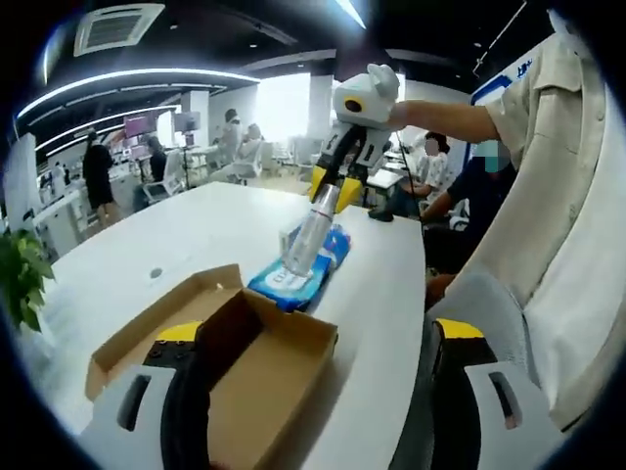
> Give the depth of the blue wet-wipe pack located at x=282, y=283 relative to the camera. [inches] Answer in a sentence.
The depth of the blue wet-wipe pack located at x=282, y=283 is 14.8 inches.
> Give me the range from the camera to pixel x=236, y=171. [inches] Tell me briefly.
The depth of pixel x=236, y=171 is 107.3 inches.
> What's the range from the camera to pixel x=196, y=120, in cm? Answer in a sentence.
The estimated depth of pixel x=196, y=120 from the camera is 285.6 centimetres.
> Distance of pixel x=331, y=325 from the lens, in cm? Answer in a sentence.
In this image, the depth of pixel x=331, y=325 is roughly 23.9 centimetres.
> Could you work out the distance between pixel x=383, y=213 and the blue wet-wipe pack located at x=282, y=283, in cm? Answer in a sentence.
The actual distance between pixel x=383, y=213 and the blue wet-wipe pack located at x=282, y=283 is close to 51.5 centimetres.
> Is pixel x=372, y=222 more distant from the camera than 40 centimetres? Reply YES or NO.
YES.
